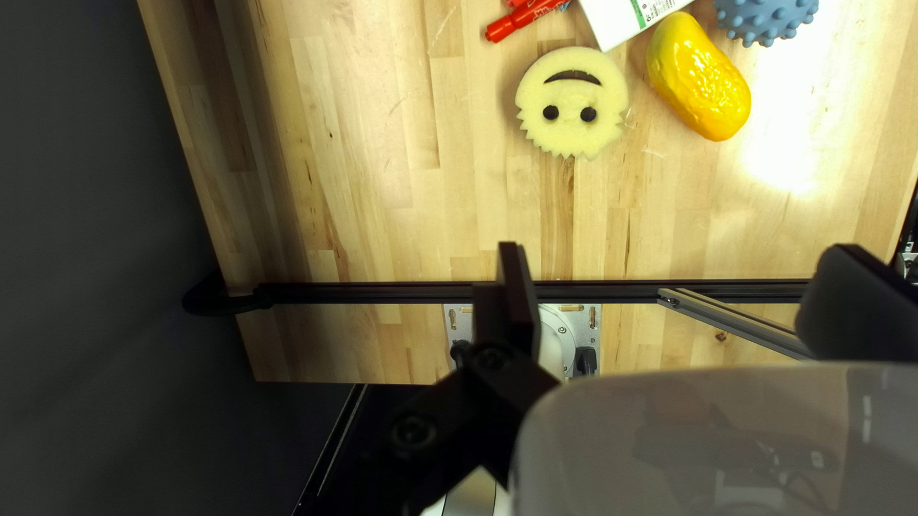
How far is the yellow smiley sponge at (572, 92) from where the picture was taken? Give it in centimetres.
47 centimetres
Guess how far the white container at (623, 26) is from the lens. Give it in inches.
17 inches
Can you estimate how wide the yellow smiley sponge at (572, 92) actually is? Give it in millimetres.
97 millimetres
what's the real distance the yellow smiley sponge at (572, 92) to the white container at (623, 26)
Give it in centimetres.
7 centimetres
